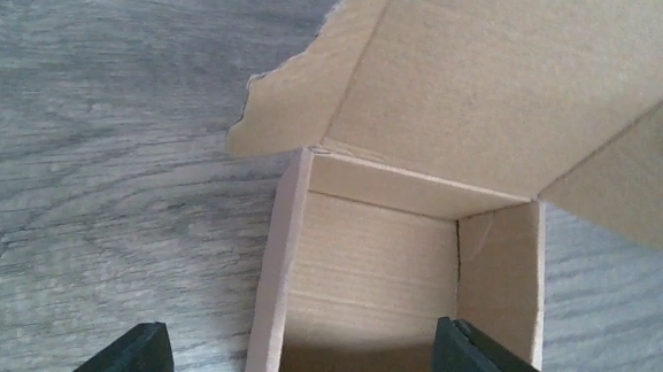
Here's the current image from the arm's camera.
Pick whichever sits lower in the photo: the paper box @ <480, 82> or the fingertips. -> In the photo, the fingertips appear lower than the paper box @ <480, 82>.
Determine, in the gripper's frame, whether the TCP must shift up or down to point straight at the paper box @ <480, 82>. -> Move up.
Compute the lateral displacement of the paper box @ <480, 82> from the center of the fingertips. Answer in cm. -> Just about 5.7 centimeters right.
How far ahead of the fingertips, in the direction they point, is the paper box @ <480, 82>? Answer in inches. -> Still 2.8 inches.
